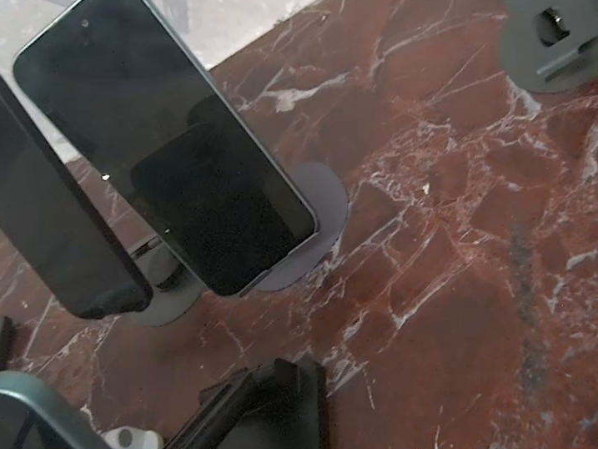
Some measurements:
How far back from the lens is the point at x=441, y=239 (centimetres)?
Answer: It's roughly 28.8cm from the lens.
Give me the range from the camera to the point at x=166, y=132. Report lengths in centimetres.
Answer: I'd say 29.0cm.
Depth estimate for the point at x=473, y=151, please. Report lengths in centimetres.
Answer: About 30.2cm.
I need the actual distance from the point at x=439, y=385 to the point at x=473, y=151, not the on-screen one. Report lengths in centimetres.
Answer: approx 12.4cm
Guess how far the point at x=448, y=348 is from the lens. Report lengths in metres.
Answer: Maybe 0.256m.
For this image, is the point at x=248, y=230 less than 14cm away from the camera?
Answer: no
